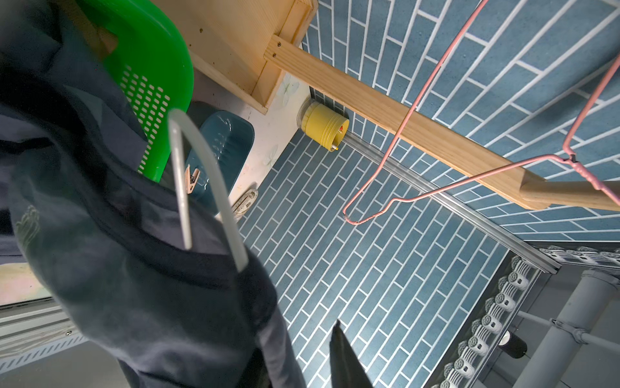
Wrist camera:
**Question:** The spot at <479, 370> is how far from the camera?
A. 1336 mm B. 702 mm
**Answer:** B

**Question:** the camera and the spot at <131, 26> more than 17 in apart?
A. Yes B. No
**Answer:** B

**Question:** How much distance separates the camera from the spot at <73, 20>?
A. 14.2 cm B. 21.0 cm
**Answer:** B

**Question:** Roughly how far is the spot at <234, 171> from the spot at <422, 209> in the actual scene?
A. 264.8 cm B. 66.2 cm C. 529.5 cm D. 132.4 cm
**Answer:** B

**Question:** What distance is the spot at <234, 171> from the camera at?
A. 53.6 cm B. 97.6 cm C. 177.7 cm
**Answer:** A

